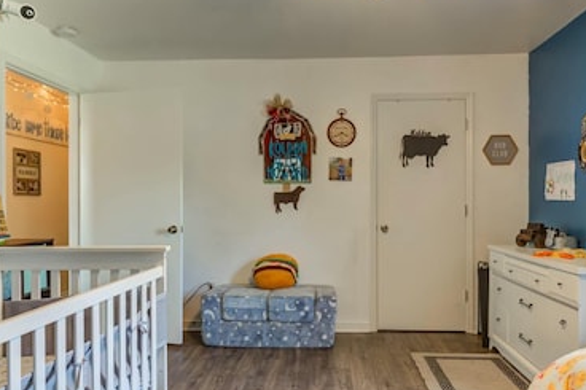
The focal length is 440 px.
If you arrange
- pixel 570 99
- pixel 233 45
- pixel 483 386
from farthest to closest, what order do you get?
pixel 233 45, pixel 570 99, pixel 483 386

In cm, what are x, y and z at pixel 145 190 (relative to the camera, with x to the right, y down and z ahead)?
(-115, -3, 353)

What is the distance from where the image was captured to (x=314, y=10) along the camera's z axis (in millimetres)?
2796

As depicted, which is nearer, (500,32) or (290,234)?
(500,32)

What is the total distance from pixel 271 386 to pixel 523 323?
158 cm

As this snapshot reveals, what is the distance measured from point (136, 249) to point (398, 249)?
2.42m

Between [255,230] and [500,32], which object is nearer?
[500,32]

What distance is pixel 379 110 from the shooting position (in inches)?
146

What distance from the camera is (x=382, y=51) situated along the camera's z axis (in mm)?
3561

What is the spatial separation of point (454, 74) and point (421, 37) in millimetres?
586

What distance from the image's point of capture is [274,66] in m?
3.77

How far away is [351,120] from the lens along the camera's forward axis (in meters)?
3.71

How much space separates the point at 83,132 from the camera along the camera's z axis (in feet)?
11.8

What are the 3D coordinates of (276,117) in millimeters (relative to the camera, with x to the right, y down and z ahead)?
(-129, -648, 3727)

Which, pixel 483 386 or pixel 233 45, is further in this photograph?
pixel 233 45

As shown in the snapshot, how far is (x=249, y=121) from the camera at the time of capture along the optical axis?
3796mm

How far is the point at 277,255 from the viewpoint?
366 cm

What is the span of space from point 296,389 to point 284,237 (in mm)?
1456

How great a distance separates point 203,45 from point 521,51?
8.37ft

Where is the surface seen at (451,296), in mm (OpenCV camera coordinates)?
(1336, 857, 3576)

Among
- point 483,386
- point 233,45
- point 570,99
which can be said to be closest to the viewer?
point 483,386

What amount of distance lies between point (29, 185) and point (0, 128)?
6.59 feet

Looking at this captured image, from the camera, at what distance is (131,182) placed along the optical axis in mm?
3551
